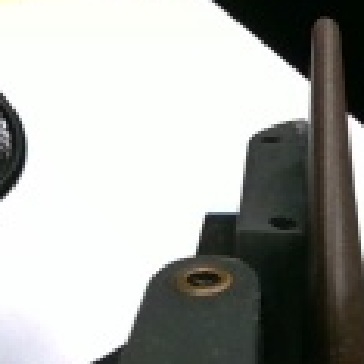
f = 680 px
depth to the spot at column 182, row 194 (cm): 41.5
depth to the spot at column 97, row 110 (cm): 44.3
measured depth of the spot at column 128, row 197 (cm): 39.5
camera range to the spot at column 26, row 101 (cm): 42.5
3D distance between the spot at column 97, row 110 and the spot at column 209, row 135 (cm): 7.8
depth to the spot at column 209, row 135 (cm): 47.0
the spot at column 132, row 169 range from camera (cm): 41.4
